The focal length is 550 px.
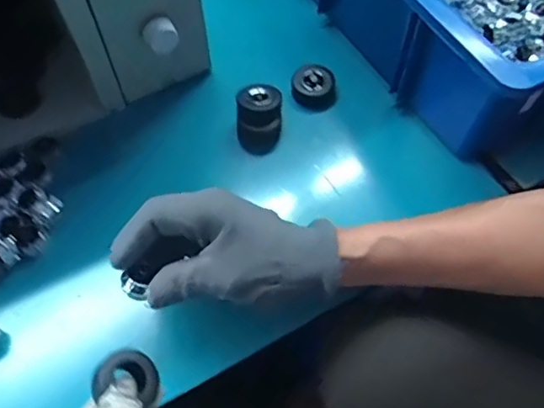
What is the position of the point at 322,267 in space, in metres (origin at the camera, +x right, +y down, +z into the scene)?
(0.030, 0.039, 0.333)

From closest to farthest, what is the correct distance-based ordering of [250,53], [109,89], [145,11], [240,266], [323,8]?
[240,266], [145,11], [109,89], [323,8], [250,53]

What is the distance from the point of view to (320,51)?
55.3 cm

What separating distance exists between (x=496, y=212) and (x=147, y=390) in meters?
0.24

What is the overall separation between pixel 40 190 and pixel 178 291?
0.584 ft

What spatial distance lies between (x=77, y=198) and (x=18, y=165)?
6.2 cm

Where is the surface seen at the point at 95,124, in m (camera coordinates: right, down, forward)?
(-0.155, -0.070, 0.474)

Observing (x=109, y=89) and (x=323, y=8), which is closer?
(x=109, y=89)

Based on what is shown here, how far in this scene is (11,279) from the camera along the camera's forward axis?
15.77 inches

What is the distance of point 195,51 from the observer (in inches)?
18.78

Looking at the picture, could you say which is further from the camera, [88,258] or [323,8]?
[323,8]

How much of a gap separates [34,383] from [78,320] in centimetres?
5.1

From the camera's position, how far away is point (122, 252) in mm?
334

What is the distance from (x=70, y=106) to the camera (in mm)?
471

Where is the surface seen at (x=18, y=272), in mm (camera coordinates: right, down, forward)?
(-191, 51, 404)

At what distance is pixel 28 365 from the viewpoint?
1.251 ft

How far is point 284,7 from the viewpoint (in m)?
0.56

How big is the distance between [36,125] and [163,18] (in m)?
0.15

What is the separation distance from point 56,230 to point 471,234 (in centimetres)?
30.1

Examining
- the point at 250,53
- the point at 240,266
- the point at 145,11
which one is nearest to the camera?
the point at 240,266

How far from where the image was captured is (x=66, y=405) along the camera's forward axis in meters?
0.36

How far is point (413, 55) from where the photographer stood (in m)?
0.43
